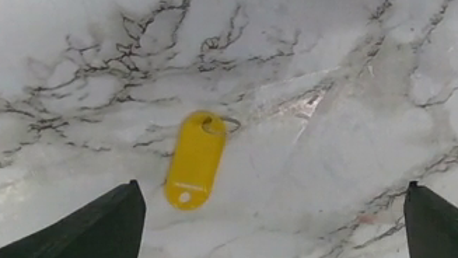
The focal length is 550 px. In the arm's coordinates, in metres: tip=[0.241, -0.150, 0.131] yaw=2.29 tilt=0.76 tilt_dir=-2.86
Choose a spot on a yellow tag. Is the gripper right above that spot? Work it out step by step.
Yellow tag: pixel (198, 152)
Going straight down, the gripper lands at: (189, 123)
Offset right in the image ≈ 0.003 m
Offset up in the image ≈ -0.015 m
Image right, in the arm's axes = (cos(yaw), sin(yaw)) = (cos(2.29), sin(2.29)) = (-0.659, 0.752)
Image up, in the arm's axes = (-sin(yaw), cos(yaw)) = (-0.752, -0.659)
Move = offset right × image right + offset up × image up = 0.003 × (-0.659, 0.752) + (-0.015) × (-0.752, -0.659) = (0.009, 0.012) m
New position = tip + move = (0.241, -0.150) + (0.009, 0.012) = (0.250, -0.138) m
Distance to move = √(0.009² + 0.012²) = 0.015 m
Lined up (within 0.02 m)? 0.015 < 0.02, so yes
